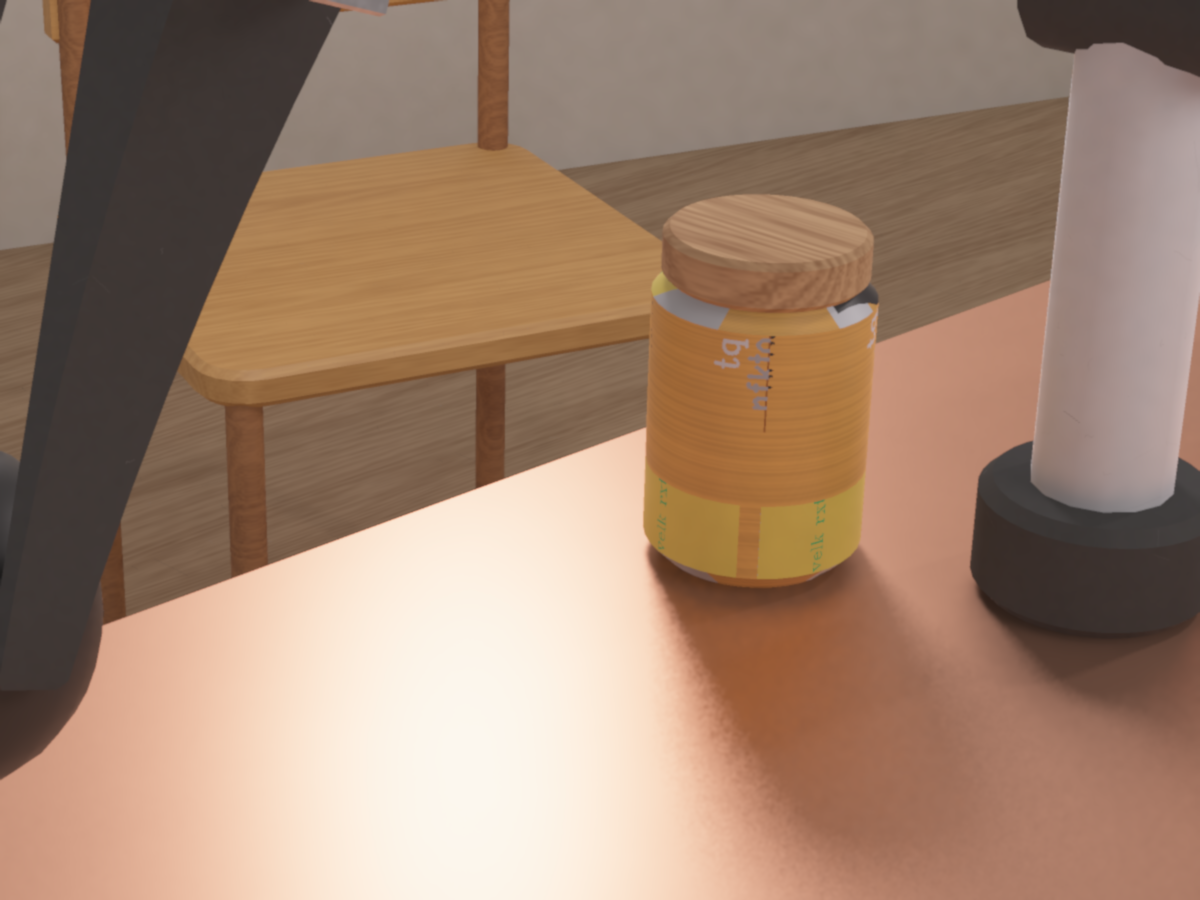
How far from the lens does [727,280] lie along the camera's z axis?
738 millimetres

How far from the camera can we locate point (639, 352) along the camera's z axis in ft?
10.312

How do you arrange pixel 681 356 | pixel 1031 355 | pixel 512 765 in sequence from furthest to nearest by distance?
pixel 1031 355
pixel 681 356
pixel 512 765

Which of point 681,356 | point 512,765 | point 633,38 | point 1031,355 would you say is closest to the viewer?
point 512,765

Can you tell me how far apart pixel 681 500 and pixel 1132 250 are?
0.149 m

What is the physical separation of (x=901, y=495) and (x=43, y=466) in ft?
1.693

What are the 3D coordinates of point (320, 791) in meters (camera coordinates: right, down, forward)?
(-0.071, 0.087, 0.674)

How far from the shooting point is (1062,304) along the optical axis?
73.8cm

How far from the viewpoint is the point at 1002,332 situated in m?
0.965

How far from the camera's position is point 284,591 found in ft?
2.528

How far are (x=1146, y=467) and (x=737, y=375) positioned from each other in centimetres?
11.9

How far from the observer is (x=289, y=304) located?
2.033m

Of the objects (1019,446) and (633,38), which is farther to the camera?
(633,38)

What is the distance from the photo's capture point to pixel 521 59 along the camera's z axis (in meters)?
3.639

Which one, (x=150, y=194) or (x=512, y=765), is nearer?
(x=150, y=194)

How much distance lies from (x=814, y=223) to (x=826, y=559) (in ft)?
0.324

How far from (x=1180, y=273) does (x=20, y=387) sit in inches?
95.37

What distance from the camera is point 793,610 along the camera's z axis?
2.519ft

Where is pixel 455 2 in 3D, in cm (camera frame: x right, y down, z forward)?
(-19.5, -60.4, 355.8)

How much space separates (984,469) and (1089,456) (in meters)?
0.044

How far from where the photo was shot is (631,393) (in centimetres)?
303.3

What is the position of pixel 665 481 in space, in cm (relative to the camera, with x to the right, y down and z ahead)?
(1.9, 0.9, 77.5)

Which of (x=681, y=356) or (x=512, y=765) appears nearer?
(x=512, y=765)
